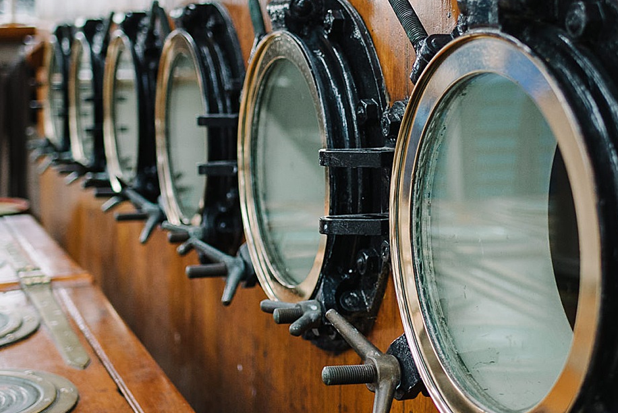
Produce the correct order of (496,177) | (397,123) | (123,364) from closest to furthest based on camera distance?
(496,177) → (397,123) → (123,364)

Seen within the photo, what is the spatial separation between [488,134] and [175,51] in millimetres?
1561

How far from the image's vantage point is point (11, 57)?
21.5 ft

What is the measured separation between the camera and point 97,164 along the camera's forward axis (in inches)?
159

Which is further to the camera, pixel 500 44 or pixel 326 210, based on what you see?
pixel 326 210

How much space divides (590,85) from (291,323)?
1.02 meters

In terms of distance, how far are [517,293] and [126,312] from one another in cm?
276

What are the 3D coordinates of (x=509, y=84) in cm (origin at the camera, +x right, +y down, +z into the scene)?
(26, -16, 125)

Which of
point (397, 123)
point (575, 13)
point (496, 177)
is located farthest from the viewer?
point (397, 123)

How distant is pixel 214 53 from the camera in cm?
250

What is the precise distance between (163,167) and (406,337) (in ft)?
5.39

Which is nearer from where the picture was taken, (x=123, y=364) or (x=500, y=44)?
(x=500, y=44)

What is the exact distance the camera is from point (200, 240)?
101 inches

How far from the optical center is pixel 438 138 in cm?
141

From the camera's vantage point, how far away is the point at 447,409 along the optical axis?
1.39 meters

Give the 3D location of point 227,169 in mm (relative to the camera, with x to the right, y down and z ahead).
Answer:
(-199, -91, 2355)

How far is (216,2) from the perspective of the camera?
101 inches

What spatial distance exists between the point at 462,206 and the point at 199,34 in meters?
1.38

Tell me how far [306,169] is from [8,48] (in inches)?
198

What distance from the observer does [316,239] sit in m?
2.00

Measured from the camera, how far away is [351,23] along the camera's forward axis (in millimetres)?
1772

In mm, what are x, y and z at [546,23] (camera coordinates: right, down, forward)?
(294, -226, 1159)

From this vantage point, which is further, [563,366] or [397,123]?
[397,123]
